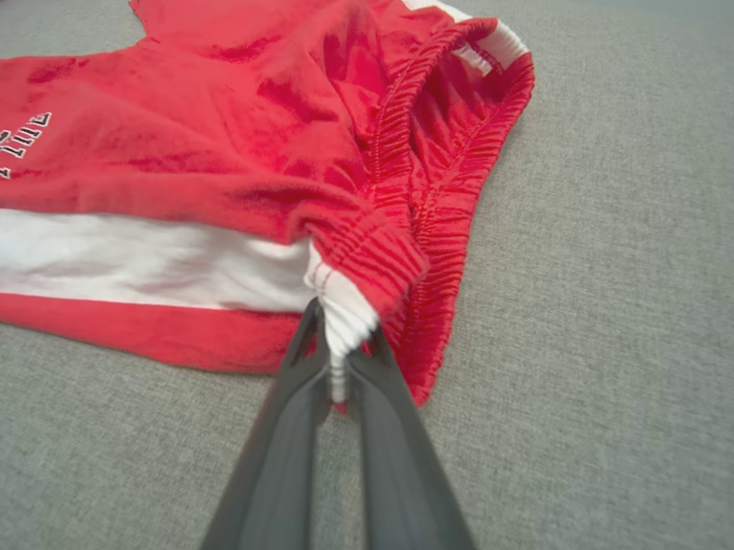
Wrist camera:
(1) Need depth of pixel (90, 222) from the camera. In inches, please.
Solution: 5.1 in.
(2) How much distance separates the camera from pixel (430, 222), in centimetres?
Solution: 14.3 cm.
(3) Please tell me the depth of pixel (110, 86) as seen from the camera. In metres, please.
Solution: 0.192 m.
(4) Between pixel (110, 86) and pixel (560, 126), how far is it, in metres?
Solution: 0.224 m.
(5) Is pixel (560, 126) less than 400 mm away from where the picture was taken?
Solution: Yes.
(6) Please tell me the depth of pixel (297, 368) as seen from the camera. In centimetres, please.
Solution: 7.6 cm.
